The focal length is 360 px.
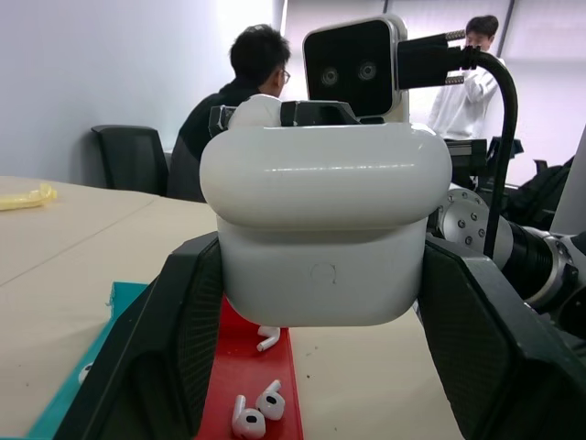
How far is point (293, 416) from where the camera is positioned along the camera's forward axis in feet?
0.79

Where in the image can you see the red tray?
(245, 380)

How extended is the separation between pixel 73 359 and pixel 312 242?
285 millimetres

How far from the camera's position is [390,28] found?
158mm

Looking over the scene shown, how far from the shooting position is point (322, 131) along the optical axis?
0.262 ft

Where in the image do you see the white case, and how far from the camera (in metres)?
(324,235), 0.082 metres

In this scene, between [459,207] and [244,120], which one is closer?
[244,120]

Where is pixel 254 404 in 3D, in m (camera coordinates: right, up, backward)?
(-0.026, -0.126, -0.247)

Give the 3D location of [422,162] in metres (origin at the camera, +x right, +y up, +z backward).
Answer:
(0.027, 0.012, -0.074)

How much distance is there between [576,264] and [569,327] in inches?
1.79

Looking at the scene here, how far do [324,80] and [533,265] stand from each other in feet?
0.63

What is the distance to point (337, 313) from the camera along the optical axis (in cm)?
8.8

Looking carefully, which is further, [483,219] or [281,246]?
[483,219]

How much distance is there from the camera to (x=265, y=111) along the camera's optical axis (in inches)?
4.40

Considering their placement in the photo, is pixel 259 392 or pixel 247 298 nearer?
pixel 247 298

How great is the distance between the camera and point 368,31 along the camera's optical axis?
0.533 feet

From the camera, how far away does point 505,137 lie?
164mm

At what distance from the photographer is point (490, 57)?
5.94 inches
